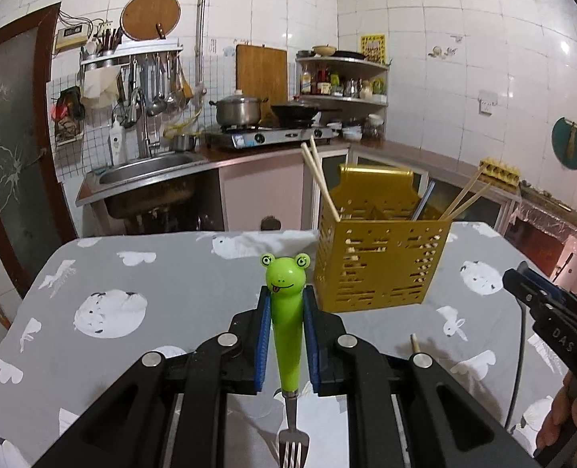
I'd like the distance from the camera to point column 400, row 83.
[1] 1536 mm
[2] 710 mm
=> [1] 1536 mm
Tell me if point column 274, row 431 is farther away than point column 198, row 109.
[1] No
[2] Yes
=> [1] No
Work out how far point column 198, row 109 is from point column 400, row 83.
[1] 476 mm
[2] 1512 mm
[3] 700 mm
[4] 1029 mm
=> [2] 1512 mm
